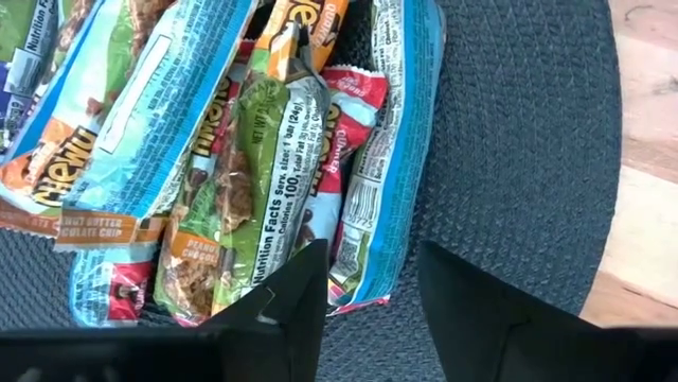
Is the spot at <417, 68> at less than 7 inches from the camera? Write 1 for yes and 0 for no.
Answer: 1
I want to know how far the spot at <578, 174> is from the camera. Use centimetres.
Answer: Approximately 13.7 centimetres.
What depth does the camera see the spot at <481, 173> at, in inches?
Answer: Approximately 5.6 inches.
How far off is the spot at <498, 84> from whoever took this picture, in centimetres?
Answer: Approximately 13.8 centimetres.
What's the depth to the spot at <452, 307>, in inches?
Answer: Approximately 3.1 inches.
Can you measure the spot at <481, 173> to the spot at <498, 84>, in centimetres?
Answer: Approximately 3.6 centimetres.
